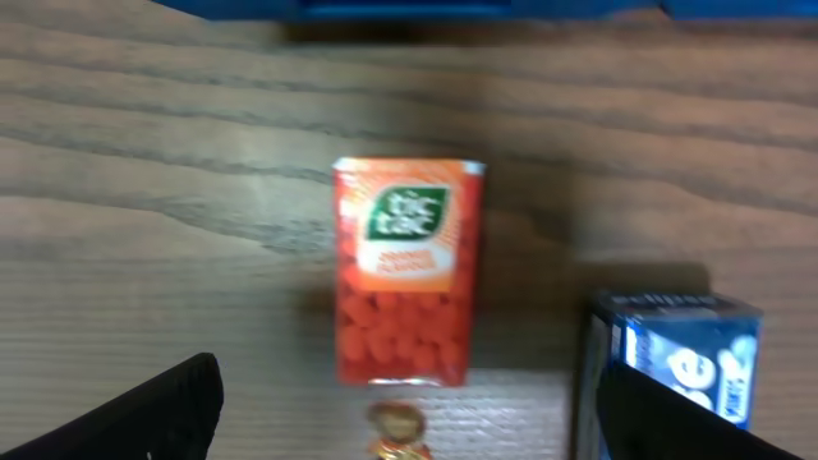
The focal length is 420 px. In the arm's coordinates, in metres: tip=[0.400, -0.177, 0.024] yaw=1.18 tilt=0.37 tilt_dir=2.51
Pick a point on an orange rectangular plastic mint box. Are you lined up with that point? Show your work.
Orange rectangular plastic mint box: pixel (407, 270)
Going straight down, the gripper lands at: (399, 350)
Offset right in the image ≈ 0.002 m
Offset up in the image ≈ 0.024 m
Image right, in the arm's axes = (cos(yaw), sin(yaw)) = (cos(1.18), sin(1.18)) = (0.381, 0.925)
Image up, in the arm's axes = (-sin(yaw), cos(yaw)) = (-0.925, 0.381)
Move = offset right × image right + offset up × image up = 0.002 × (0.381, 0.925) + 0.024 × (-0.925, 0.381) = (-0.021, 0.011) m
Target = tip + move = (0.400, -0.177) + (-0.021, 0.011) = (0.379, -0.166) m
Length of the move = √((-0.021)² + 0.011²) = 0.024 m
Lined up (within 0.02 m)? 0.024 ≥ 0.02, so no
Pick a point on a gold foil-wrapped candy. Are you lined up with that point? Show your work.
Gold foil-wrapped candy: pixel (399, 428)
Going straight down, the gripper lands at: (399, 350)
Offset right in the image ≈ 0.001 m
Offset up in the image ≈ -0.032 m
Image right, in the arm's axes = (cos(yaw), sin(yaw)) = (cos(1.18), sin(1.18)) = (0.381, 0.925)
Image up, in the arm's axes = (-sin(yaw), cos(yaw)) = (-0.925, 0.381)
Move = offset right × image right + offset up × image up = 0.001 × (0.381, 0.925) + (-0.032) × (-0.925, 0.381) = (0.030, -0.011) m
Target = tip + move = (0.400, -0.177) + (0.030, -0.011) = (0.430, -0.188) m
Length of the move = √(0.030² + (-0.011)²) = 0.032 m
Lined up (within 0.02 m)? 0.032 ≥ 0.02, so no
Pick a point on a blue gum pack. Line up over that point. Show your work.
Blue gum pack: pixel (684, 358)
Going straight down, the gripper lands at: (399, 350)
Offset right in the image ≈ 0.072 m
Offset up in the image ≈ 0.003 m
Image right, in the arm's axes = (cos(yaw), sin(yaw)) = (cos(1.18), sin(1.18)) = (0.381, 0.925)
Image up, in the arm's axes = (-sin(yaw), cos(yaw)) = (-0.925, 0.381)
Move = offset right × image right + offset up × image up = 0.072 × (0.381, 0.925) + 0.003 × (-0.925, 0.381) = (0.025, 0.068) m
Target = tip + move = (0.400, -0.177) + (0.025, 0.068) = (0.425, -0.109) m
Length of the move = √(0.025² + 0.068²) = 0.072 m
Lined up before moving (within 0.02 m)? 0.072 ≥ 0.02, so no
